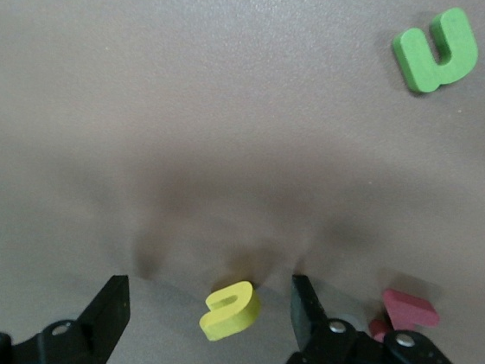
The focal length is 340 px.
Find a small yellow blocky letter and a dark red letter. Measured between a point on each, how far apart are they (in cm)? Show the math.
Small yellow blocky letter: pixel (230, 310), depth ≈ 13.4 cm
Dark red letter: pixel (407, 310), depth ≈ 13.7 cm
Gap across the image ≈ 7.3 cm
Depth gap = 13.7 - 13.4 = 0.3 cm
Total distance = √(gap across the image² + depth gap²) = √(7.3² + 0.3²) = 7.3 cm
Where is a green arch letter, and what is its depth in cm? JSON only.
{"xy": [462, 48], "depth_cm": 11.6}
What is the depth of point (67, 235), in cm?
15.5
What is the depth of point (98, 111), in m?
0.141
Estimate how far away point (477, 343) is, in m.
0.145
